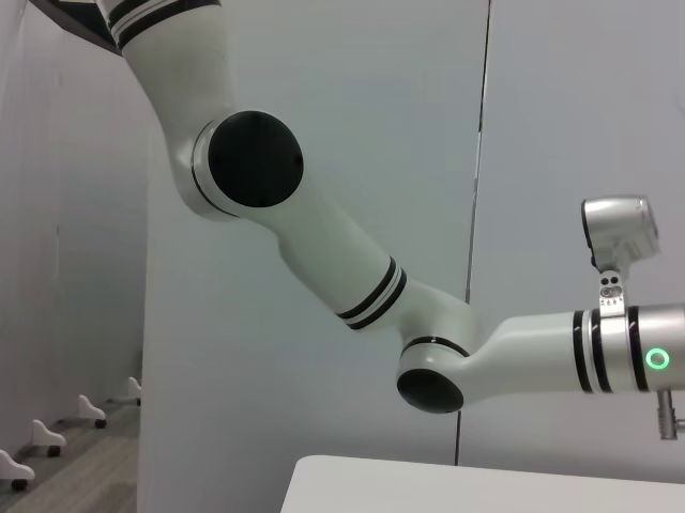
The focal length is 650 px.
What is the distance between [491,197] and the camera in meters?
0.715

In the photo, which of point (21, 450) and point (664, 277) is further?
point (21, 450)

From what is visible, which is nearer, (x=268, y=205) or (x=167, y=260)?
(x=268, y=205)

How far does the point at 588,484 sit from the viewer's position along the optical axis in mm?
682

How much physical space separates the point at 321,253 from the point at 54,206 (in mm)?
2432

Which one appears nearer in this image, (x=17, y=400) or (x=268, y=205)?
(x=268, y=205)

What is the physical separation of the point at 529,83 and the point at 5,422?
238.7cm

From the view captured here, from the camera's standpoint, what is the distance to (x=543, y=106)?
70.7cm

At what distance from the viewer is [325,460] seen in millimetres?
708

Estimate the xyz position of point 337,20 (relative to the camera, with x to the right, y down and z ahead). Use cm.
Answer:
(-1.3, -26.3, 72.2)

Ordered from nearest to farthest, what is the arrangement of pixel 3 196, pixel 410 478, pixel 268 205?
pixel 268 205 → pixel 410 478 → pixel 3 196

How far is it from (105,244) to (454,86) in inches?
100.39

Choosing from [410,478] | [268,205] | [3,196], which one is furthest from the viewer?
[3,196]

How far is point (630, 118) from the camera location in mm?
703

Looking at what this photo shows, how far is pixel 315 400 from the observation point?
2.465 feet

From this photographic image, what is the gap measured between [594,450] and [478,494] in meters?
0.163

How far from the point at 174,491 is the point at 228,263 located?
0.914 ft

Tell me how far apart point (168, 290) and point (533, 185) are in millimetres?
432

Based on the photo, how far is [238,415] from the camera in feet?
2.498

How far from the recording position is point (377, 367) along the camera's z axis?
742mm

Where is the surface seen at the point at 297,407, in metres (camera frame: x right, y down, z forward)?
(-0.061, 0.174, 0.754)

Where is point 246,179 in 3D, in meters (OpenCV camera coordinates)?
(-0.062, -0.047, 0.387)

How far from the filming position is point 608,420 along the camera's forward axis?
716mm
